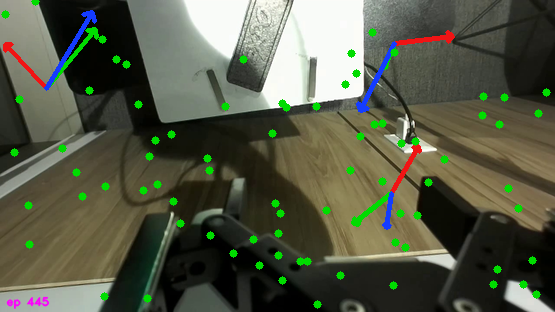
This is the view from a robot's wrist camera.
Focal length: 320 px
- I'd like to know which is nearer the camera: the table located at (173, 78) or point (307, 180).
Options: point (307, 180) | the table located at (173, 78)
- the table located at (173, 78)
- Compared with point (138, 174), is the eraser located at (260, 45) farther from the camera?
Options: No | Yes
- No
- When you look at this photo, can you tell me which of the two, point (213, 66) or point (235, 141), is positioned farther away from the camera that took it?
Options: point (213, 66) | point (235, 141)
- point (235, 141)
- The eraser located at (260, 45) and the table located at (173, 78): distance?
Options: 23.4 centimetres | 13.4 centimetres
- 13.4 centimetres
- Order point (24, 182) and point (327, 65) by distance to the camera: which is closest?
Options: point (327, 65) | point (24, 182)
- point (327, 65)
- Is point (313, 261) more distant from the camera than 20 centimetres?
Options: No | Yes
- Yes
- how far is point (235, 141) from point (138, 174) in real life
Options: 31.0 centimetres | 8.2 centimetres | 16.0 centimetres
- 31.0 centimetres
